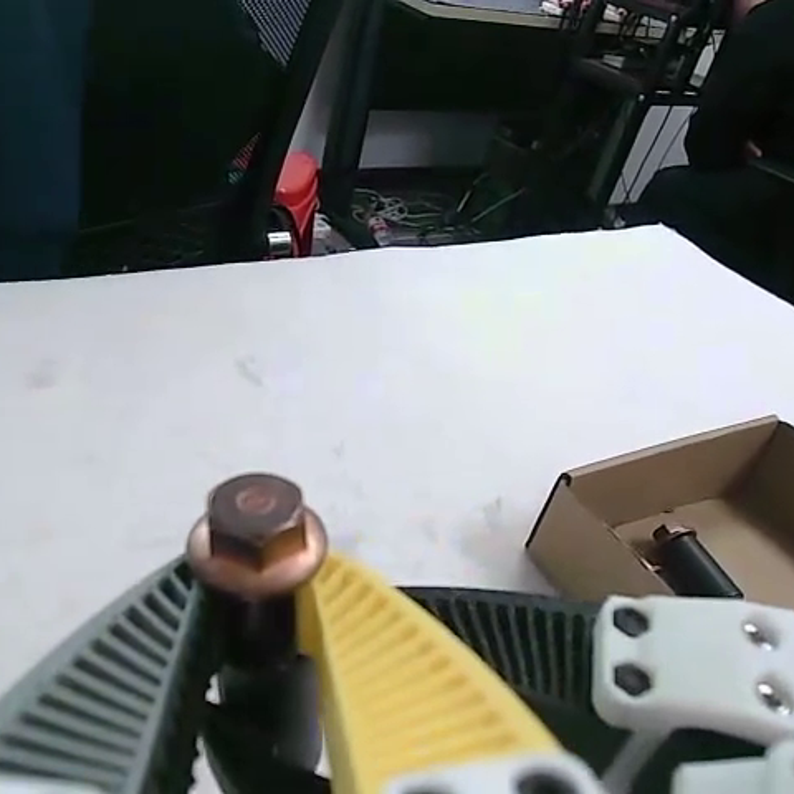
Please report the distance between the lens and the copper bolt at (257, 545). Approximately 10.5 cm.
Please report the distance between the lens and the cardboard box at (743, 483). Approximately 40.3 cm.
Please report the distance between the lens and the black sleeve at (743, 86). Approximately 146.7 cm.
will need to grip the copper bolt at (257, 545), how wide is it Approximately 1.8 cm.
